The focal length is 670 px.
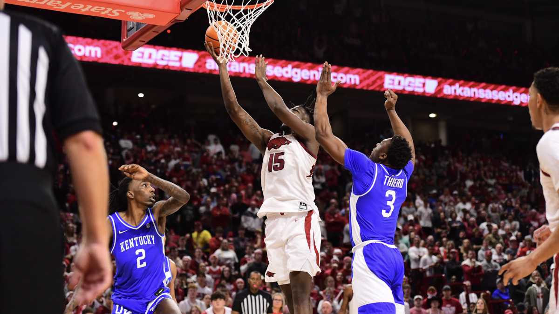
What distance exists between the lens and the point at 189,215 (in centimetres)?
1511

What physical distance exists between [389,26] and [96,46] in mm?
11611

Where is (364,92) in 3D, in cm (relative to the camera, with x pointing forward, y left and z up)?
(2205, -283, 214)

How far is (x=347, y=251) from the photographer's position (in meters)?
15.5

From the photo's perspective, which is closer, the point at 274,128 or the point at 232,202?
the point at 232,202

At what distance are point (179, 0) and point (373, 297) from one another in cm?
311

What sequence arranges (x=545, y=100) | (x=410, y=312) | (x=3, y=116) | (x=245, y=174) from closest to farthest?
(x=3, y=116) → (x=545, y=100) → (x=410, y=312) → (x=245, y=174)

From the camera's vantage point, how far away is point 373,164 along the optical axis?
5203 mm

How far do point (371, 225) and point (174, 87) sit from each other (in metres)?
18.4

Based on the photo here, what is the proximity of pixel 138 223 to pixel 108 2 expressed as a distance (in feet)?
6.36

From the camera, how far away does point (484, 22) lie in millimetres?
28719

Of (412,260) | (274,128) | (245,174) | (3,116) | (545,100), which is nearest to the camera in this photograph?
(3,116)

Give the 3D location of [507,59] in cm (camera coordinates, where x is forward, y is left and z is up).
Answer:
(2562, -877, 375)

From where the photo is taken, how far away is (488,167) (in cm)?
2394

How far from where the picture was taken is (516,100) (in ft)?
78.1

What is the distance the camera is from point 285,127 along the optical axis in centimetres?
587

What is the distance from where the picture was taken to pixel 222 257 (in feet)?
42.9

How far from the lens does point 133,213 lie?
5.62 metres

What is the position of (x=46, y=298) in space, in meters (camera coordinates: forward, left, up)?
(1.84, 0.65, -0.39)

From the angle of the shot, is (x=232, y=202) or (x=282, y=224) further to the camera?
(x=232, y=202)

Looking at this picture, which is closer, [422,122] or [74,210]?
[74,210]

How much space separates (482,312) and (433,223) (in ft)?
21.3

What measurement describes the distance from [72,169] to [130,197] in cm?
377
